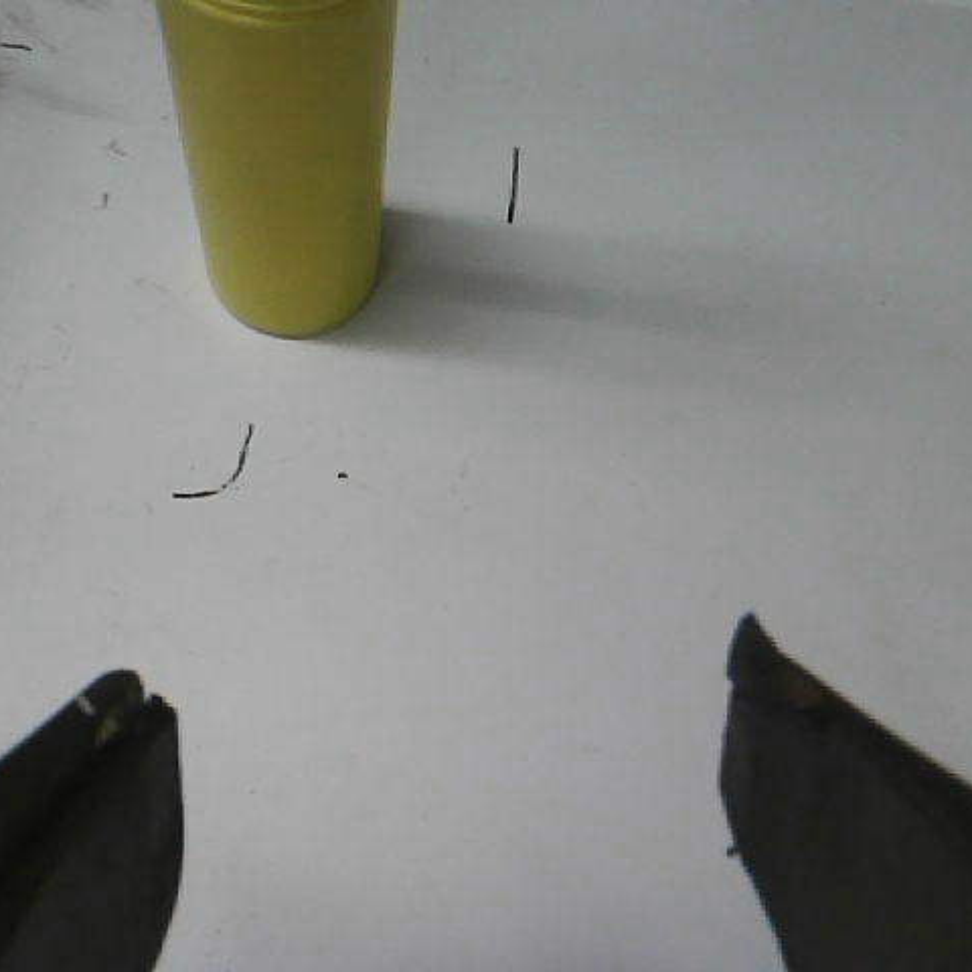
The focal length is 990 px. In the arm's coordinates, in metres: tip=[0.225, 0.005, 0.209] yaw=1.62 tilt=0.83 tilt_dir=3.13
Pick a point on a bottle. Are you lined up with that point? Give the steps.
Bottle: pixel (280, 82)
Going straight down, the gripper lands at: (403, 879)
Gap right in the picture ~ -0.034 m
Gap up in the picture ~ 0.177 m
Picture right, in the arm's axes = (cos(yaw), sin(yaw)) = (cos(1.62), sin(1.62)) = (-0.049, 0.999)
Picture up, in the arm's axes = (-sin(yaw), cos(yaw)) = (-0.999, -0.049)
Move = gap right * picture right + gap up * picture up = -0.034 * (-0.049, 0.999) + 0.177 * (-0.999, -0.049) = (-0.175, -0.043) m
New position = tip + move = (0.225, 0.005) + (-0.175, -0.043) = (0.050, -0.038) m
Length of the move = sqrt((-0.175)**2 + (-0.043)**2) = 0.180 m
Lined up (within 0.02 m)? 0.180 >= 0.02, so no
